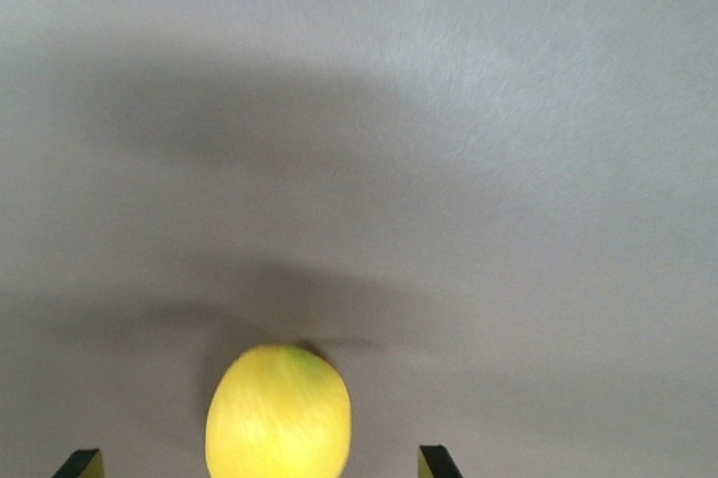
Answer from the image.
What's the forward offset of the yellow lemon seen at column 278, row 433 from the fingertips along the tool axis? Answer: roughly 3.1 cm
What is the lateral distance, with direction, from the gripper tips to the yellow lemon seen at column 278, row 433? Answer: right: 0.4 cm
